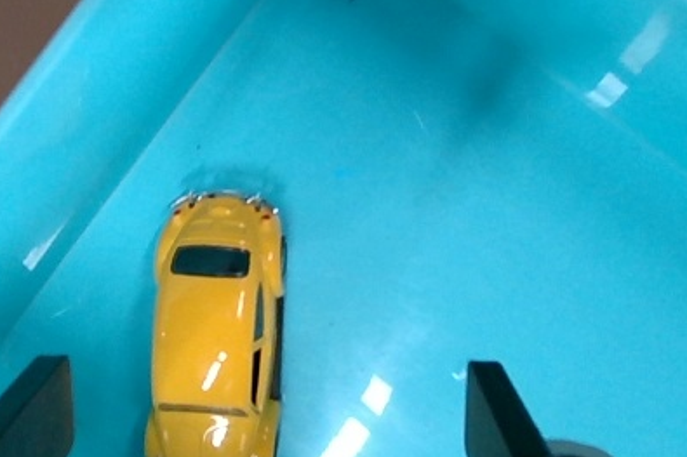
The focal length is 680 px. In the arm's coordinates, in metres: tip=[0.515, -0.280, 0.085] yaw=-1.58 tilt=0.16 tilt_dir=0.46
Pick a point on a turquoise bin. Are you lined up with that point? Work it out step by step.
Turquoise bin: at (536, 155)
Spot straight below the gripper: (305, 293)
Offset right in the image ≈ 0.088 m
Offset up in the image ≈ 0.051 m
Image right, in the arm's axes = (cos(yaw), sin(yaw)) = (cos(-1.58), sin(-1.58)) = (-0.009, -1.000)
Image up, in the arm's axes = (-sin(yaw), cos(yaw)) = (1.000, -0.009)
Move = offset right * image right + offset up * image up = 0.088 * (-0.009, -1.000) + 0.051 * (1.000, -0.009) = (0.050, -0.088) m
New position = tip + move = (0.515, -0.280) + (0.050, -0.088) = (0.565, -0.368) m
Distance to move = sqrt(0.050^2 + (-0.088)^2) = 0.101 m
Lined up (within 0.02 m)? 0.101 >= 0.02, so no
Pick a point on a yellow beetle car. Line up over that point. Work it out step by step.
Yellow beetle car: at (213, 431)
Spot straight below the gripper: (305, 293)
Offset right in the image ≈ -0.028 m
Offset up in the image ≈ -0.039 m
Image right, in the arm's axes = (cos(yaw), sin(yaw)) = (cos(-1.58), sin(-1.58)) = (-0.009, -1.000)
Image up, in the arm's axes = (-sin(yaw), cos(yaw)) = (1.000, -0.009)
Move = offset right * image right + offset up * image up = -0.028 * (-0.009, -1.000) + (-0.039) * (1.000, -0.009) = (-0.039, 0.028) m
New position = tip + move = (0.515, -0.280) + (-0.039, 0.028) = (0.476, -0.252) m
Distance to move = sqrt((-0.039)^2 + 0.028^2) = 0.048 m
Lined up to begin with (within 0.02 m)? 0.048 >= 0.02, so no
